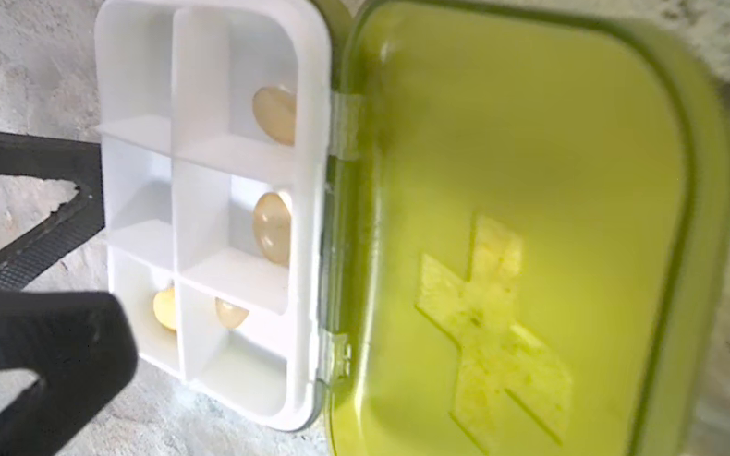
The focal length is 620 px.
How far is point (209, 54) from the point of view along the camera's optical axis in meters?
0.139

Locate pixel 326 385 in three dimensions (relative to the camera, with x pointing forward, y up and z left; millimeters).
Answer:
(153, -34, 10)

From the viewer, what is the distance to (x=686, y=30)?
9.7 cm

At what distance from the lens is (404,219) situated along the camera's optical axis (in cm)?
13.1

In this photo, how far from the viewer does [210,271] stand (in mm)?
155

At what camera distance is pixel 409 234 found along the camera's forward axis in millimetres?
131

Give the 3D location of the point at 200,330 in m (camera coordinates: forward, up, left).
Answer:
(0.160, -0.024, 0.044)

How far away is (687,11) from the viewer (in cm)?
9.6

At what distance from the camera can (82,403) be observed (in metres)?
0.102

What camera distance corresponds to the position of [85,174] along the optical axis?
6.85 inches

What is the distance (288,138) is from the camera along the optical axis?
139mm

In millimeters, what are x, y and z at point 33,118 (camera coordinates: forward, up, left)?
(212, 37, 122)

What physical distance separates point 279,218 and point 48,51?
11.6cm
